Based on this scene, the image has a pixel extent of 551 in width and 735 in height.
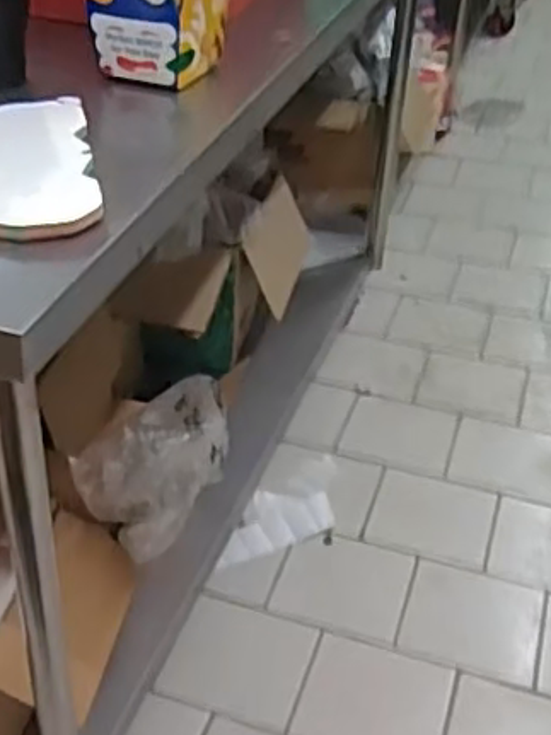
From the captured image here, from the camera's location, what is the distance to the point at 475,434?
75.87 inches

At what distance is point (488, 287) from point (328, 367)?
22.38 inches

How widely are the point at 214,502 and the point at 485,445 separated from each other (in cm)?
64.2

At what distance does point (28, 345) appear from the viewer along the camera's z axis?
0.609m

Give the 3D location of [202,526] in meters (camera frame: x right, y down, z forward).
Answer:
(-0.108, 0.235, 1.433)

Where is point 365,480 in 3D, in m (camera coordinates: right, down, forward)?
(0.164, 0.207, 1.797)

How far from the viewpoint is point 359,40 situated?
7.302ft

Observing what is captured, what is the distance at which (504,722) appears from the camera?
138.7 cm

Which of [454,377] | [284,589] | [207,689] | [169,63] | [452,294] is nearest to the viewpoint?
[169,63]

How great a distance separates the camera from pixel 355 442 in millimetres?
1886

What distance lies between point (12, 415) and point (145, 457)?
0.355m

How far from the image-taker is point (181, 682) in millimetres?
1392

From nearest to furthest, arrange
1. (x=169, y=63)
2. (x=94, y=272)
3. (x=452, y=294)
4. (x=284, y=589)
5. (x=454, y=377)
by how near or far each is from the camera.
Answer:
1. (x=94, y=272)
2. (x=169, y=63)
3. (x=284, y=589)
4. (x=454, y=377)
5. (x=452, y=294)

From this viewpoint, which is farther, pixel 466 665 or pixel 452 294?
pixel 452 294

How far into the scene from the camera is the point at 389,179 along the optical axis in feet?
7.212

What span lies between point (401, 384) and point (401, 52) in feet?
2.190

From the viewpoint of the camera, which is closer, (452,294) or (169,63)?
(169,63)

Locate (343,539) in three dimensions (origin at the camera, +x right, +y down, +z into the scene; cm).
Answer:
(11.6, 29.5, 166.9)

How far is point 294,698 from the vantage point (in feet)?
4.593

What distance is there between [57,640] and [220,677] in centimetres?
61.0

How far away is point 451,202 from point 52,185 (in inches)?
84.69

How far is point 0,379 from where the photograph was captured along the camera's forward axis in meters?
0.685
